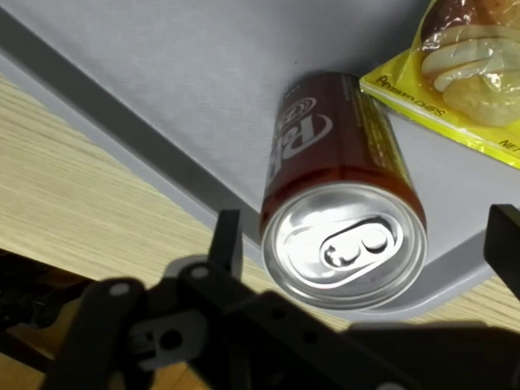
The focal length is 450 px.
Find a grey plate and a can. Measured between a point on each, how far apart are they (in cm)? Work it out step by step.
Grey plate: pixel (193, 31), depth ≈ 21.8 cm
Can: pixel (342, 229), depth ≈ 14.5 cm
Gap in the image plane ≈ 10.6 cm
Depth gap = 21.8 − 14.5 = 7.3 cm
Straight-line distance = √(gap in the image plane² + depth gap²) = √(10.6² + 7.3²) = 12.9 cm
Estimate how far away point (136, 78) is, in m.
0.233
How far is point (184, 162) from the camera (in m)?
0.253
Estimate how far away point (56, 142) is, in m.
0.259
